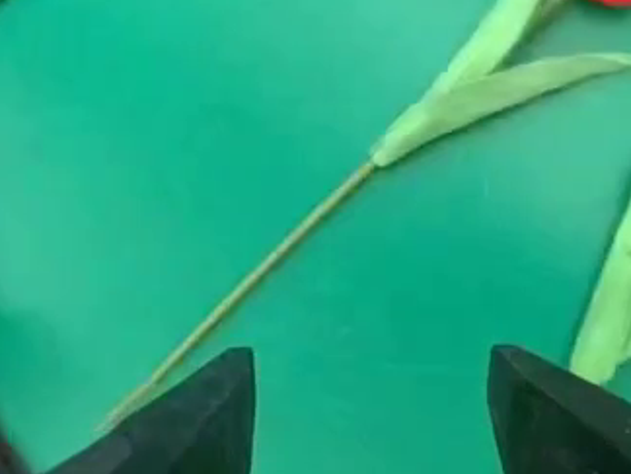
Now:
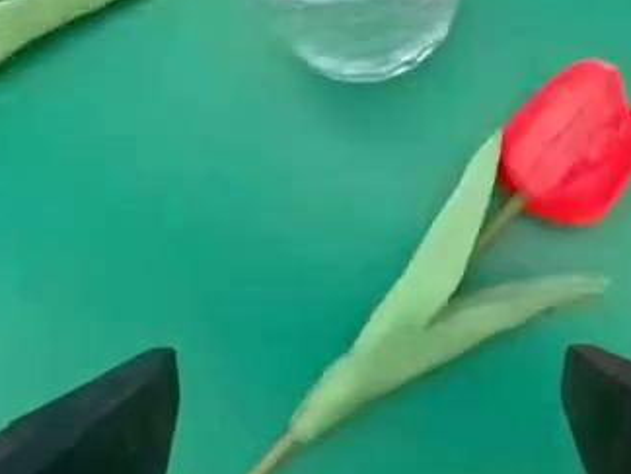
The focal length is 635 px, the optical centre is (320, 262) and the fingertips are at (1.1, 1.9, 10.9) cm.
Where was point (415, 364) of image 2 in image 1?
[478, 109]
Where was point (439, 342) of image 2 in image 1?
[498, 91]
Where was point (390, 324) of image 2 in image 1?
[460, 72]
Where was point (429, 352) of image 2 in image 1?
[489, 100]
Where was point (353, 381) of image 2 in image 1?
[426, 121]
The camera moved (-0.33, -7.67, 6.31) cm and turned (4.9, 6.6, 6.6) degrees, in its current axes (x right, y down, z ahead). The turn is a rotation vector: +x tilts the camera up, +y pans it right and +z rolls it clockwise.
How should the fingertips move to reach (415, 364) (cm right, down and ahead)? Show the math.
In image 1: (478, 109)
Lens distortion: small
Without the rotation = (478, 109) rotated by (-4.9, -6.6, -6.6) degrees = (386, 156)
Disparity in y = 156 - 364 = -208 px
Pixels from centre = 156 - 262 = -106 px
Depth = (focal length * move down - pixels from centre * move ahead) / disparity = (635 * (-7.67) - (-106) * 6.31) / (-208) = (-4870.45 - (-668.86)) / (-208) = -4201.59 / (-208) = 20.2 cm
Right of the camera = (x - centre x) * depth / focal length = (415 - 320) * 20.2 / 635 = 3.0 cm
Down from the camera = (y - centre y) * depth / focal length = (364 - 262) * 20.2 / 635 = 3.2 cm
Offset = (right, down, depth) - fingertips = (3.0, 3.2, 20.2) - (1.1, 1.9, 10.9) = (1.9, 1.3, 9.3) cm
Between the fingers? no
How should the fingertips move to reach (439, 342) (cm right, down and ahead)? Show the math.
In image 1: (498, 91)
Lens distortion: small
Without the rotation = (498, 91) rotated by (-4.9, -6.6, -6.6) degrees = (402, 137)
Disparity in y = 137 - 342 = -205 px
Pixels from centre = 137 - 262 = -125 px
Depth = (focal length * move down - pixels from centre * move ahead) / disparity = (635 * (-7.67) - (-125) * 6.31) / (-205) = (-4870.45 - (-788.75)) / (-205) = -4081.7 / (-205) = 19.9 cm
Right of the camera = (x - centre x) * depth / focal length = (439 - 320) * 19.9 / 635 = 3.7 cm
Down from the camera = (y - centre y) * depth / focal length = (342 - 262) * 19.9 / 635 = 2.5 cm
Offset = (right, down, depth) - fingertips = (3.7, 2.5, 19.9) - (1.1, 1.9, 10.9) = (2.6, 0.6, 9.0) cm
Between the fingers? no
